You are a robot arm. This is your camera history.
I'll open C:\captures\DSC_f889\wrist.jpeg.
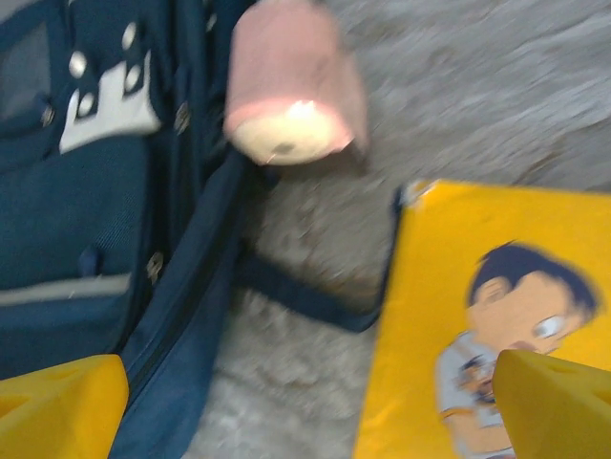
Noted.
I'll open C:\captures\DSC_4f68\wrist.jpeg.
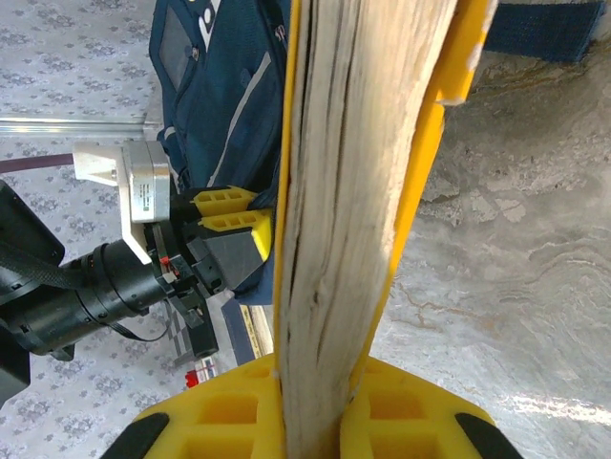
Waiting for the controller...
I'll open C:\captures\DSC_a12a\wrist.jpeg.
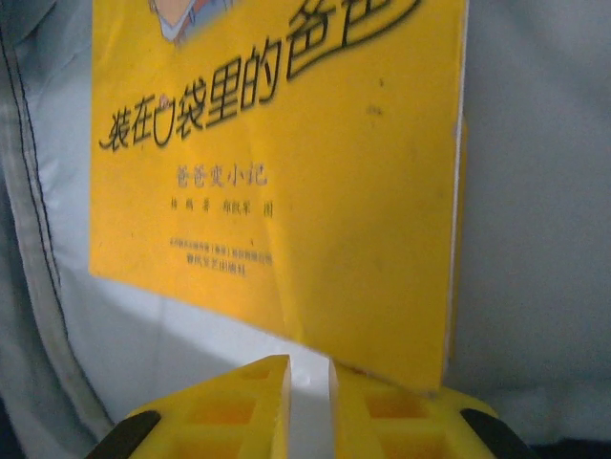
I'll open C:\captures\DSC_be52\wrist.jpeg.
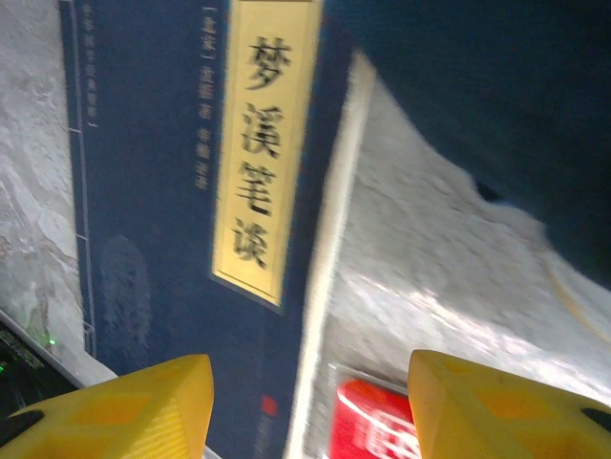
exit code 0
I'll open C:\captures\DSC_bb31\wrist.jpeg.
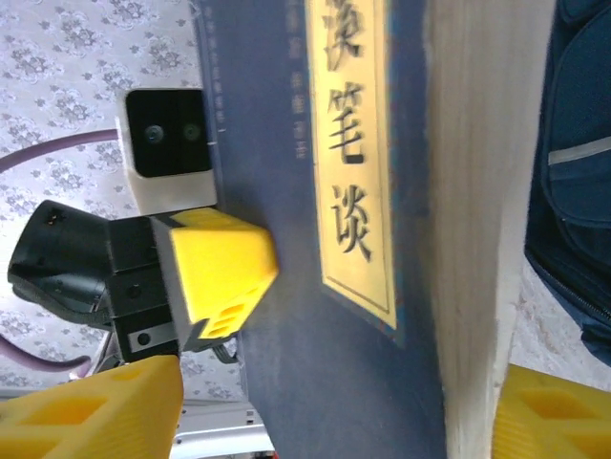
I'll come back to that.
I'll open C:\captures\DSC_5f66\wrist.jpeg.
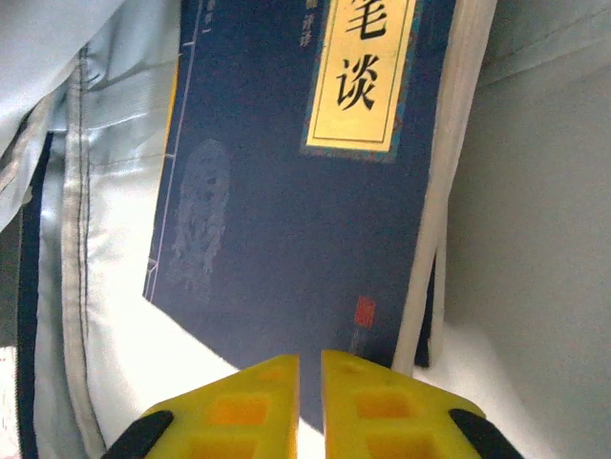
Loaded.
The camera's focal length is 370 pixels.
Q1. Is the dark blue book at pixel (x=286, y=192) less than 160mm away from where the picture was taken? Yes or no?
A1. yes

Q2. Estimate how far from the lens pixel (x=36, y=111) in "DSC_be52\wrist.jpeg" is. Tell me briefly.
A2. Looks like 180mm.

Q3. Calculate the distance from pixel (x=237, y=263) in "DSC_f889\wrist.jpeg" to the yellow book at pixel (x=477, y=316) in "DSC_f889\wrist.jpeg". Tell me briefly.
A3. Around 149mm.

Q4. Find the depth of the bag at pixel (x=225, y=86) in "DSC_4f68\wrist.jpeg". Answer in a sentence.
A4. It's about 341mm away.

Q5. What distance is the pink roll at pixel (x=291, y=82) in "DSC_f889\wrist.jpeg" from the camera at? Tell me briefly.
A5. Maybe 162mm.

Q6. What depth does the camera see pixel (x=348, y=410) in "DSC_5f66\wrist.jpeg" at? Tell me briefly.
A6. About 64mm from the camera.

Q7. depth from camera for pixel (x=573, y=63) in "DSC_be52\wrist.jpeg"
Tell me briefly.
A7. 79mm.

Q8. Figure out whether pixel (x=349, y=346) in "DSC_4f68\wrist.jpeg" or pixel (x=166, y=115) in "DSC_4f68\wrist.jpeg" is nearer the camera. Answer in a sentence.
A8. That would be pixel (x=349, y=346) in "DSC_4f68\wrist.jpeg".

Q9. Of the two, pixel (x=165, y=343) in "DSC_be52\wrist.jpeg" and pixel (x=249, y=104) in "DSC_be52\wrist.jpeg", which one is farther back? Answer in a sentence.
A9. Pixel (x=165, y=343) in "DSC_be52\wrist.jpeg" lies farther out.

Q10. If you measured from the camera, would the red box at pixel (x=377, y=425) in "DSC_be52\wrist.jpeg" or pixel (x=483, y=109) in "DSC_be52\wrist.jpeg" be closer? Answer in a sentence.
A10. Pixel (x=483, y=109) in "DSC_be52\wrist.jpeg" is in front.

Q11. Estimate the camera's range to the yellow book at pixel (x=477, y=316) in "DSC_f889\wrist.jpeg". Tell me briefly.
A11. About 174mm from the camera.

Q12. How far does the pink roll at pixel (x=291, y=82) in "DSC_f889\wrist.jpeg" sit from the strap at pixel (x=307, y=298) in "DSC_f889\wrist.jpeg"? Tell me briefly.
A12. 123mm or so.

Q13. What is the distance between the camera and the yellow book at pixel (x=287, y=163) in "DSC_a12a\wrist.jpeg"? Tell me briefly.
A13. Depth: 90mm.

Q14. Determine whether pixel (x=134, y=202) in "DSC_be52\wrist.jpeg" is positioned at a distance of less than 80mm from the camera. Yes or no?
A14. no

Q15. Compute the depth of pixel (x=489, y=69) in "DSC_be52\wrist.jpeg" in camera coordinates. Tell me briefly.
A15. Around 86mm.

